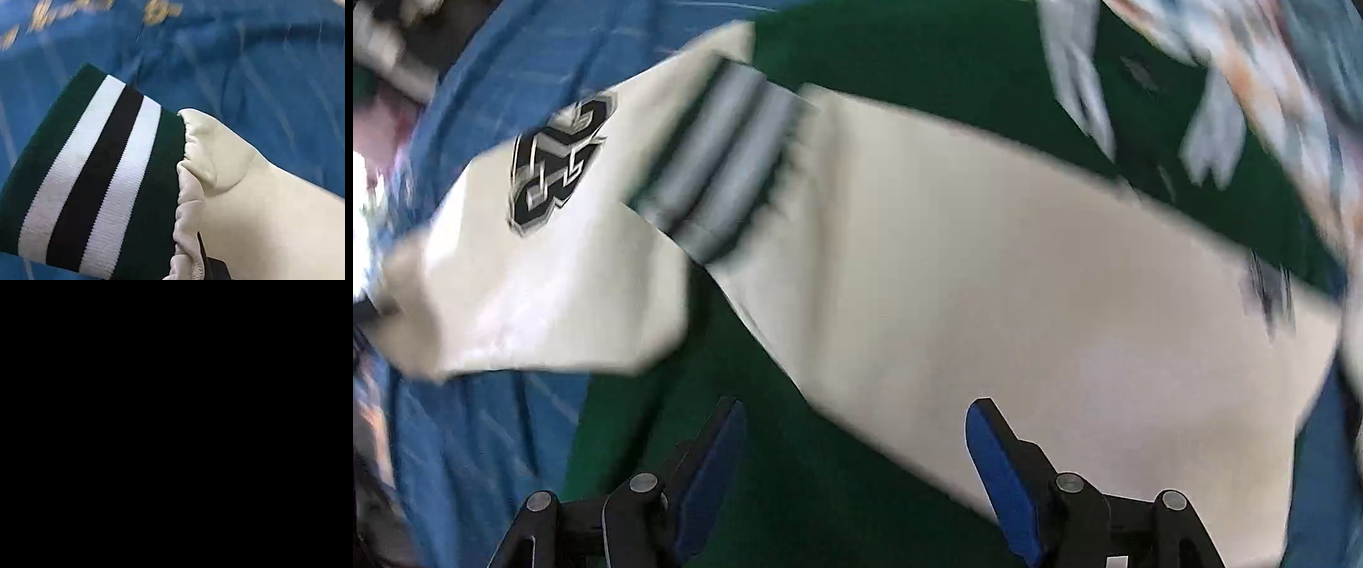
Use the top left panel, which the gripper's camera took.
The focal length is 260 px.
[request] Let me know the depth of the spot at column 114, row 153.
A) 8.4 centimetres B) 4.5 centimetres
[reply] A
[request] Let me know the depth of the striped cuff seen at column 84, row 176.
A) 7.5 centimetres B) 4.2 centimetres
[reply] A
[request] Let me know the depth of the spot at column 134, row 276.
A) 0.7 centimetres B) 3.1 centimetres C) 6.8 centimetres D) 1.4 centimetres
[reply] C
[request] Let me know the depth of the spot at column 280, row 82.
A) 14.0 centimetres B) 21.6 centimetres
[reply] B
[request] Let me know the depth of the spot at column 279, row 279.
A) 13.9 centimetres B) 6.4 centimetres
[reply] A
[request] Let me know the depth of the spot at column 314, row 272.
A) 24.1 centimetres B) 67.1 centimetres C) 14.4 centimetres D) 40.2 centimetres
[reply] C
